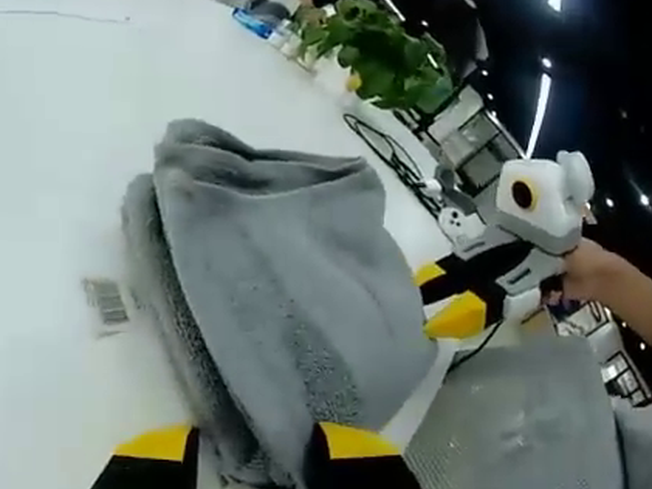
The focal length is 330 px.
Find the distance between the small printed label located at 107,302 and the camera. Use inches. about 4.6 inches
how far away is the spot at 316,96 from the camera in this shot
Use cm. about 64.8 centimetres
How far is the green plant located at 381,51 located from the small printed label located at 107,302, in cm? about 73.4 centimetres
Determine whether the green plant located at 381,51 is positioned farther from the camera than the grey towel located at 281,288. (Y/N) Y
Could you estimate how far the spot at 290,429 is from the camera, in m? about 0.101 metres
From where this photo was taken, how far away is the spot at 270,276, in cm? about 13.6 centimetres
